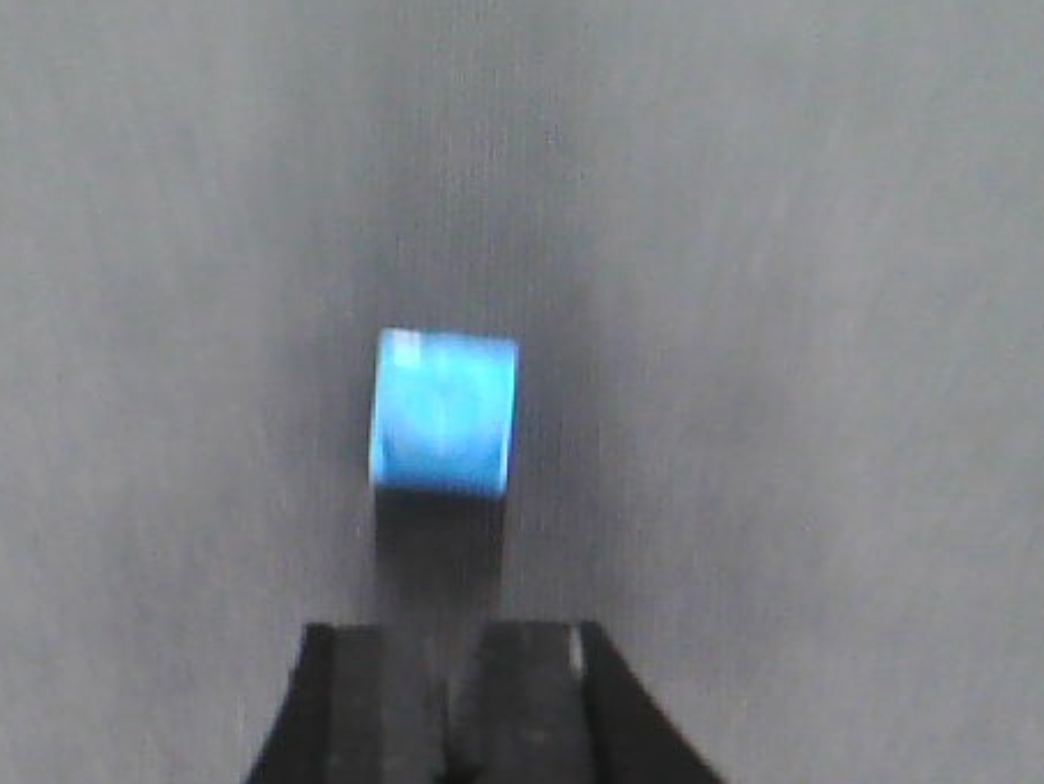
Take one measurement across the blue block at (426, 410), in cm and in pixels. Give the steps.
True size ≈ 3.1 cm
Opposite edges: (375, 406), (513, 419)
Size in pixels = √((513 - 375)² + (419 - 406)²) = 139 px
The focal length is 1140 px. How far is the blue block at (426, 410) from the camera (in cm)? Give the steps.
Distance = focal length × true size / size in pixels = 1140 × 3.1 / 139 = 25.4 cm
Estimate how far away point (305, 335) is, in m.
0.292
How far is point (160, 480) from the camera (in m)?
0.286
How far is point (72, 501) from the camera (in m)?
0.284
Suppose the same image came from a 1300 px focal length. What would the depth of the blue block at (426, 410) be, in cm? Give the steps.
Distance = focal length × true size / size in pixels = 1300 × 3.1 / 139 = 29.0 cm
